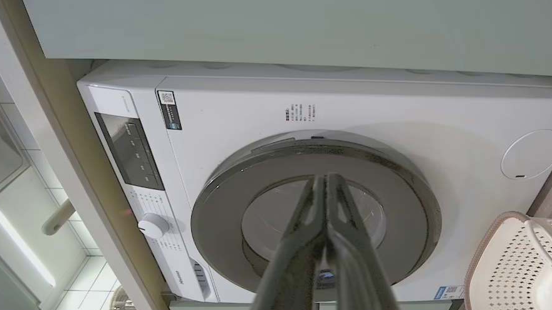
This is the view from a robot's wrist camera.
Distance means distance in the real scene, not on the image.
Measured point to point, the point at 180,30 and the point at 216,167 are twenty-three centimetres apart.
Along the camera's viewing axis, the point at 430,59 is forty-one centimetres out.
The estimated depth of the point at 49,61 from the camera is fifty centimetres.
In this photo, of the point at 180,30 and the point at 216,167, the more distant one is the point at 216,167.
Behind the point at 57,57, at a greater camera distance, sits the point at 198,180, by eleven centimetres.
